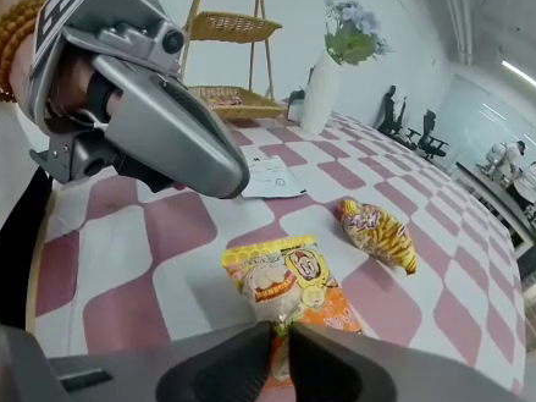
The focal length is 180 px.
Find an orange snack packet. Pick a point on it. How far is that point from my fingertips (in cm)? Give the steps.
Where the fingertips would meet: pixel (270, 315), depth ~ 10.7 cm
Orange snack packet: pixel (379, 231), depth ~ 16.9 cm
Forward = object depth - fingertip depth = 16.9 - 10.7 = 6.2 cm
Right of the fingertips ~ 10.3 cm
Down from the fingertips ~ -5.1 cm
Distance = sqrt(forward**2 + right**2 + down**2) = sqrt(6.2**2 + 10.3**2 + (-5.1)**2) = 13.1 cm
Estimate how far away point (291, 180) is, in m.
0.25
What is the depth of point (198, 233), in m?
0.17
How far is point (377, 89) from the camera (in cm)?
184.2
